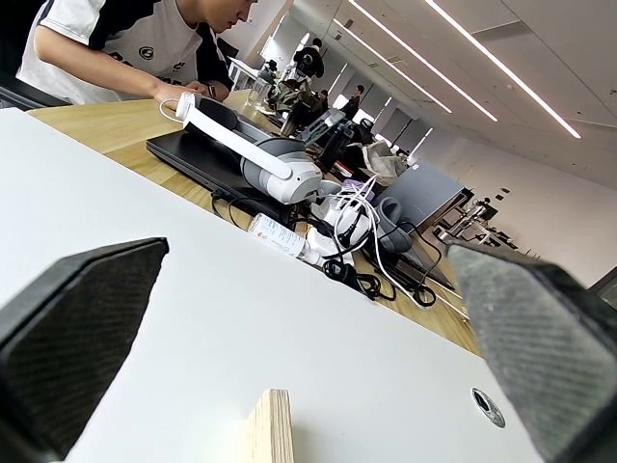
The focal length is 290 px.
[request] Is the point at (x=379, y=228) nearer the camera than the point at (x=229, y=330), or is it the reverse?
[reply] When the point at (x=379, y=228) and the point at (x=229, y=330) are compared by distance to the camera, the closer is the point at (x=229, y=330).
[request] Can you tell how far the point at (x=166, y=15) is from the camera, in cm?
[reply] From the viewpoint of this photo, the point at (x=166, y=15) is 74 cm away.
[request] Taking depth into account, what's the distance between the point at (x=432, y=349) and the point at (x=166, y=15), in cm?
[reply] From the point at (x=432, y=349) to the point at (x=166, y=15) it is 97 cm.
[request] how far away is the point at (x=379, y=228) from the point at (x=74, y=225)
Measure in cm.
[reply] Taking depth into account, the point at (x=74, y=225) and the point at (x=379, y=228) are 63 cm apart.
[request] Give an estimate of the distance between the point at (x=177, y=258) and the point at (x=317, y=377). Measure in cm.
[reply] The distance separating the point at (x=177, y=258) and the point at (x=317, y=377) is roughly 19 cm.
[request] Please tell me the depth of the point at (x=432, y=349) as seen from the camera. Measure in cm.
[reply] The photo places the point at (x=432, y=349) at a depth of 47 cm.
